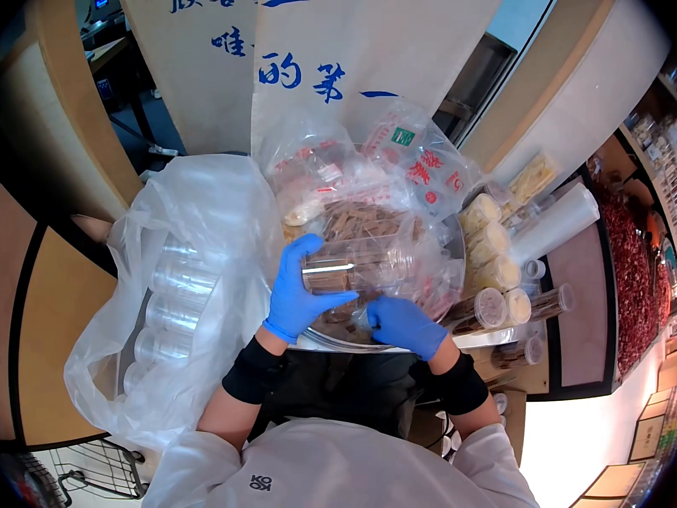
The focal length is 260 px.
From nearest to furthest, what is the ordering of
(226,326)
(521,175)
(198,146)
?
(226,326)
(521,175)
(198,146)

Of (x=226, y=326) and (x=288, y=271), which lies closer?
(x=288, y=271)

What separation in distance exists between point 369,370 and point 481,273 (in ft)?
1.088

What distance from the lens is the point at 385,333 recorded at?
0.406 meters

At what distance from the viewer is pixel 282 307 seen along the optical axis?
0.347 metres

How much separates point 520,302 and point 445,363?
9.17 inches

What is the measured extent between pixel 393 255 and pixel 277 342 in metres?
0.248

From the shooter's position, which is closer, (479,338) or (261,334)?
(261,334)

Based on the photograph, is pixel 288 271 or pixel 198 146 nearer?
pixel 288 271

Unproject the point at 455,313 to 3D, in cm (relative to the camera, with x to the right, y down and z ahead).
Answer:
(23.8, 12.0, 48.2)

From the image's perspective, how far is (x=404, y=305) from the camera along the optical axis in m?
0.409

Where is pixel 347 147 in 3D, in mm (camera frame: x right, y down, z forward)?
(21, -242, 555)

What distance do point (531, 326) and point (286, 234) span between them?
2.331 feet

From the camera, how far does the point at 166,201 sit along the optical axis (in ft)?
1.028

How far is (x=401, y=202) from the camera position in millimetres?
606

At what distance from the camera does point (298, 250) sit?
0.337m

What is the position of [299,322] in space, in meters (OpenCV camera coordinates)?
(-0.055, 0.095, 0.350)

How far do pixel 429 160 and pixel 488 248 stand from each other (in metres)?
0.223

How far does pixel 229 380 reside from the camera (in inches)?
13.21

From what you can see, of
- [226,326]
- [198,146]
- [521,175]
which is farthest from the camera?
[198,146]

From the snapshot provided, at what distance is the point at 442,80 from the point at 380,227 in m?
0.416

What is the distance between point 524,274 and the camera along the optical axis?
63.4 centimetres

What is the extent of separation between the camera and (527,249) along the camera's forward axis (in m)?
0.604
